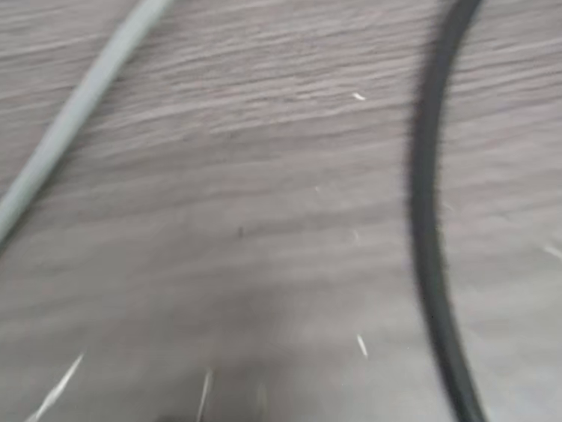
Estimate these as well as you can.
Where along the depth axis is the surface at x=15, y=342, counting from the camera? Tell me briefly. 12.8 centimetres, roughly.
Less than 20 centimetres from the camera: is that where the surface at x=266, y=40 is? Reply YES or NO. YES
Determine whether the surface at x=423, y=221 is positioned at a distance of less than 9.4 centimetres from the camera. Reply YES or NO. NO
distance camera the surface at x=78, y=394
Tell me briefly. Maybe 12.8 centimetres.
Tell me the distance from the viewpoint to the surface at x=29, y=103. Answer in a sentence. The camera is 13.5 centimetres from the surface at x=29, y=103.
